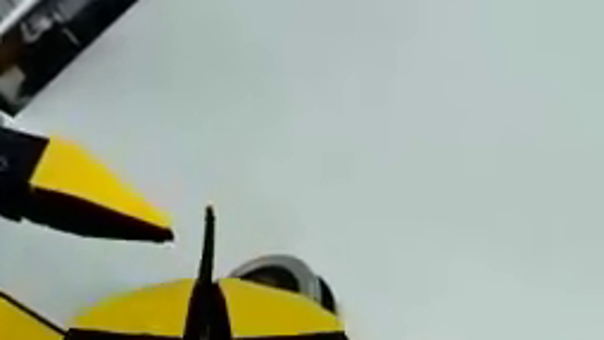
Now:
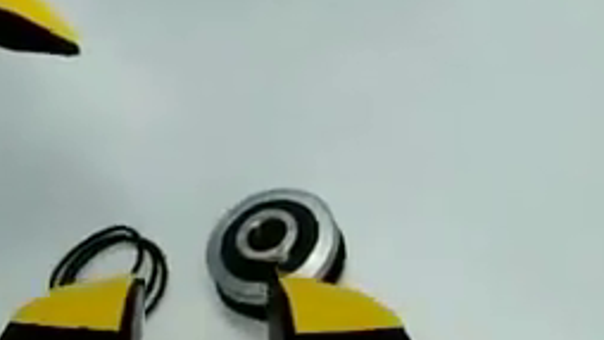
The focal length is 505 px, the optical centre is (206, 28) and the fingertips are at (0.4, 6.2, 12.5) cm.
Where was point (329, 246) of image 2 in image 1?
[311, 296]
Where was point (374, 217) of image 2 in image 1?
[362, 259]
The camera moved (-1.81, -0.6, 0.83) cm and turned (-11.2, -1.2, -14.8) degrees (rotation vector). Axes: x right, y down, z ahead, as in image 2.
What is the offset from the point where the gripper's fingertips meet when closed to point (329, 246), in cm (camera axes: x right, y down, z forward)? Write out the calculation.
In image 1: (311, 296)
Lens distortion: too large to triangulate
Estimated depth: about 13.5 cm
Right of the camera: about 3.6 cm
Down from the camera: about 6.4 cm
Offset = (right, down, depth) - fingertips = (3.6, 6.4, 13.5) - (0.4, 6.2, 12.5) = (3.2, 0.2, 1.0) cm
Between the fingers? maybe
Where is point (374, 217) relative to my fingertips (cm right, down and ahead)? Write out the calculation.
In image 1: (362, 259)
Lens distortion: too large to triangulate
Estimated depth: about 15.7 cm
Right of the camera: about 5.7 cm
Down from the camera: about 6.5 cm
Offset = (right, down, depth) - fingertips = (5.7, 6.5, 15.7) - (0.4, 6.2, 12.5) = (5.3, 0.3, 3.2) cm
Between the fingers? no
